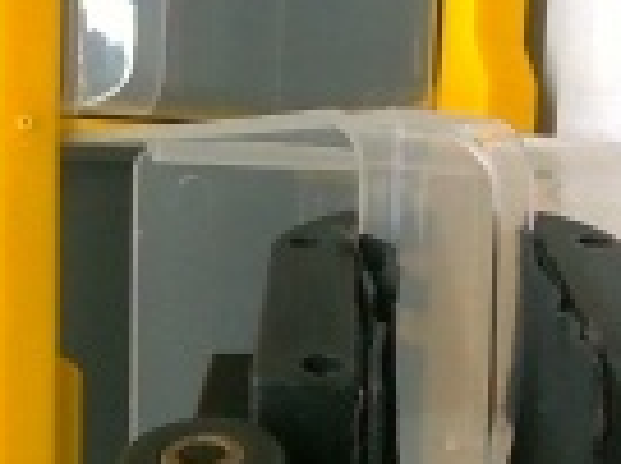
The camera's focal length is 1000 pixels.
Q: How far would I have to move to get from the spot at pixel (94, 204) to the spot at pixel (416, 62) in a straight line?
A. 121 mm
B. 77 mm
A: B.
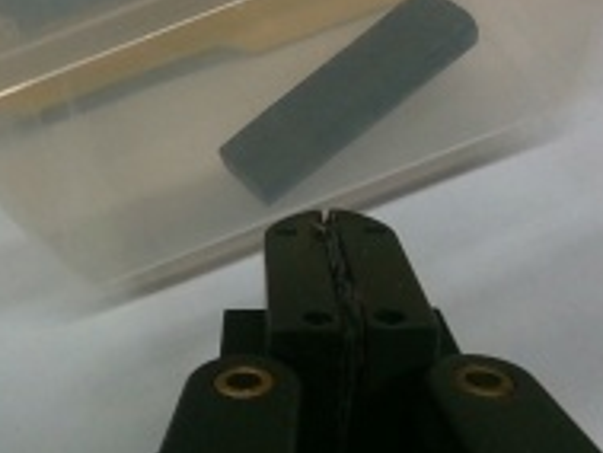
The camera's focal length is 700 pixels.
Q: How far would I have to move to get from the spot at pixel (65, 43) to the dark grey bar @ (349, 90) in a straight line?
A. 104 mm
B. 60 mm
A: B.
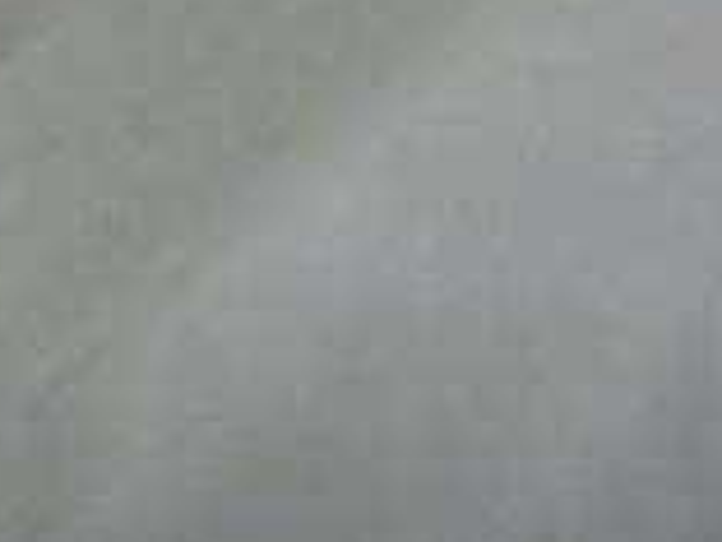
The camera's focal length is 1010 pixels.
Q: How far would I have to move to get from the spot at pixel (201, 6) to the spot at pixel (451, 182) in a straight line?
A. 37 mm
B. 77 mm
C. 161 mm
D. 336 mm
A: B.
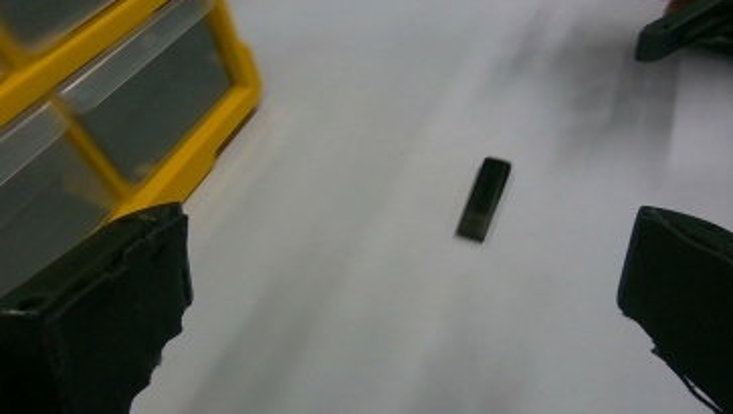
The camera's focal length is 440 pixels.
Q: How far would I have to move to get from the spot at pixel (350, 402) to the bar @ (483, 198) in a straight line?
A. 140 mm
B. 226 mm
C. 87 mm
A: A.
